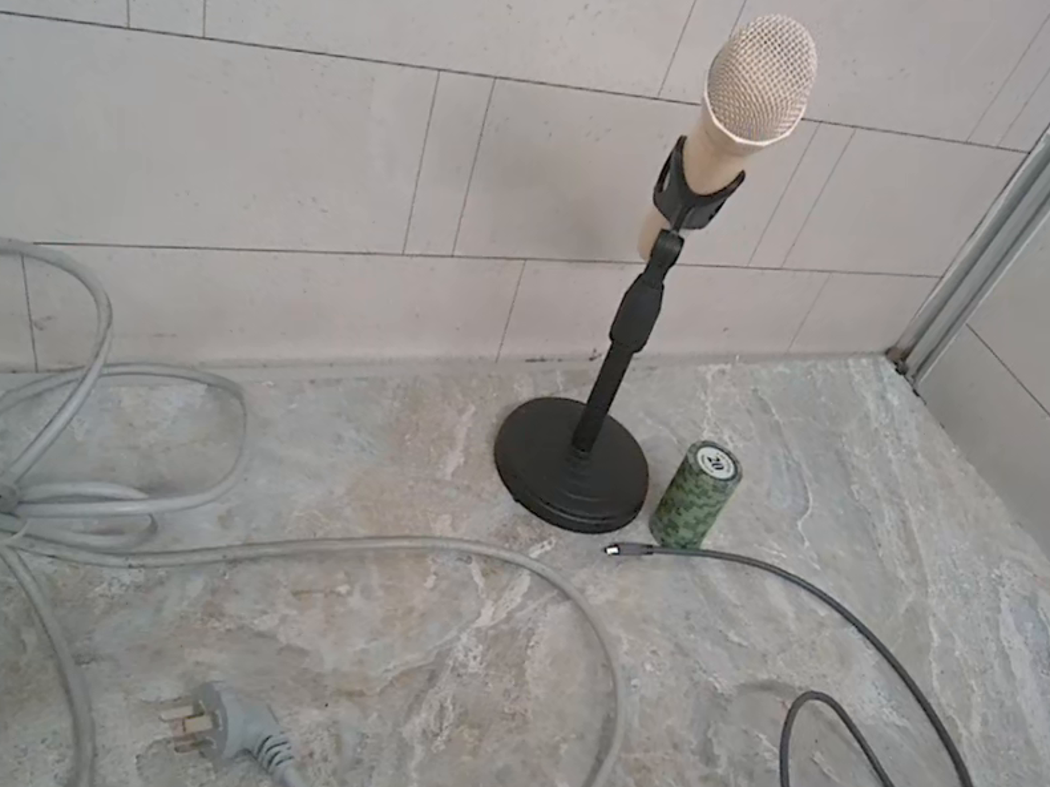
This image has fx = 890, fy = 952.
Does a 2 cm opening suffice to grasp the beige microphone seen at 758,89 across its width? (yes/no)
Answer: No
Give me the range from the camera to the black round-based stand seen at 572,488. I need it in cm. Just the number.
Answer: 59.4
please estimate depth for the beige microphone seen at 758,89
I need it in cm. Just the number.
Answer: 39.1
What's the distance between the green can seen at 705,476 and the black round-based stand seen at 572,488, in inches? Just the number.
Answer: 3.5
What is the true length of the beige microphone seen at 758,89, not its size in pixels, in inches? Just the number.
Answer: 3.4
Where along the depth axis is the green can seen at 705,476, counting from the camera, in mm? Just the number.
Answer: 572
